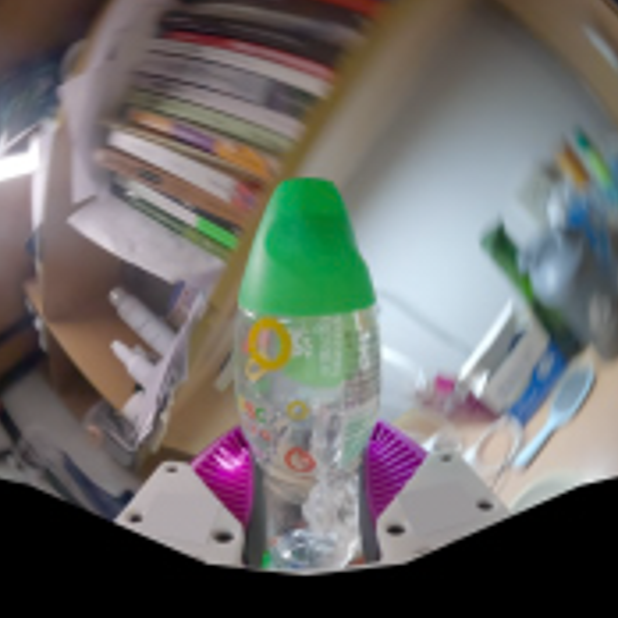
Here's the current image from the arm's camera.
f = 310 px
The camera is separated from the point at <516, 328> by 14 in.
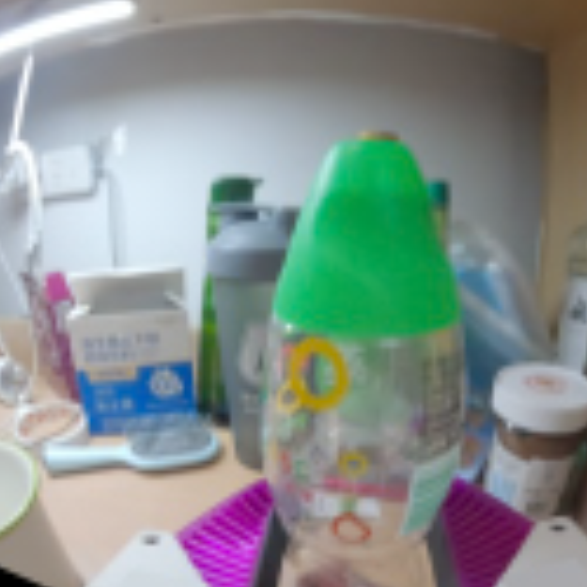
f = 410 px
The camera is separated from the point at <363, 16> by 16 in.
